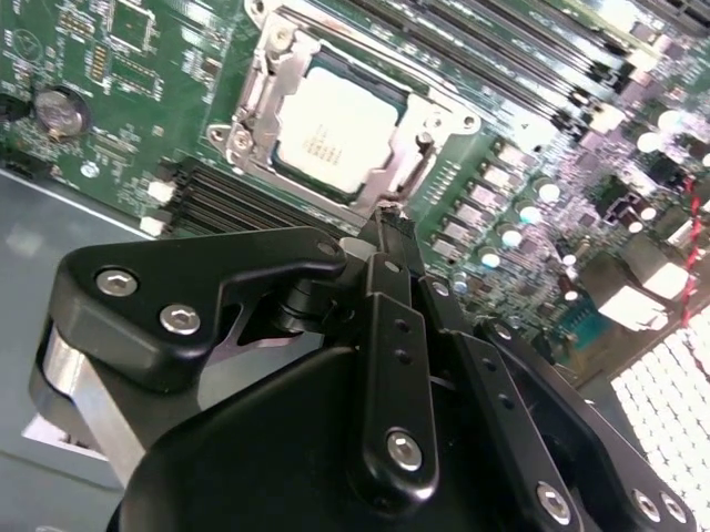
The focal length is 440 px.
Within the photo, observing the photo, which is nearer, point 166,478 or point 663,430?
point 166,478

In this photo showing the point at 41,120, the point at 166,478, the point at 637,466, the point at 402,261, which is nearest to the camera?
the point at 166,478

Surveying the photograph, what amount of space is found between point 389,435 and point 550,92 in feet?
0.512

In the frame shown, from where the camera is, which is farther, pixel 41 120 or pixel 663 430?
pixel 41 120

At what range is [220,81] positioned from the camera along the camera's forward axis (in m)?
0.183

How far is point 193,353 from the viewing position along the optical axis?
71 mm

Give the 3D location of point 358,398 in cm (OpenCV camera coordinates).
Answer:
(0.1, 2.3, 7.4)

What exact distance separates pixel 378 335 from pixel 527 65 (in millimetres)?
134

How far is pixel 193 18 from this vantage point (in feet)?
0.559

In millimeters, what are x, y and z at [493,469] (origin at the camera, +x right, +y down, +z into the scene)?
(23, 34, 73)

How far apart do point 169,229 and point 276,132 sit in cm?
7.4

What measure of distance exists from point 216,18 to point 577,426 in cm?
18.2

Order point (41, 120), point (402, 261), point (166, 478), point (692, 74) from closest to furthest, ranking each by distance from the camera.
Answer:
point (166, 478) < point (402, 261) < point (692, 74) < point (41, 120)

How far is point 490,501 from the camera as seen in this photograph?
71 millimetres

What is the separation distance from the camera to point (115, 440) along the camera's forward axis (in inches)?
2.68

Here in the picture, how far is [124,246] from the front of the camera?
0.271 feet

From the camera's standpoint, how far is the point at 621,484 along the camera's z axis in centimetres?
8.3

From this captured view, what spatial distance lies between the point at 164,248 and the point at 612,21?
170mm

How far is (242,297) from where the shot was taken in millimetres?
96

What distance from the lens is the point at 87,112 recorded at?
0.194 metres

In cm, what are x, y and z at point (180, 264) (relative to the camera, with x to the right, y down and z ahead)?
(-3.4, 0.0, 8.6)

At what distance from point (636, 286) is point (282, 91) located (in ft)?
0.558
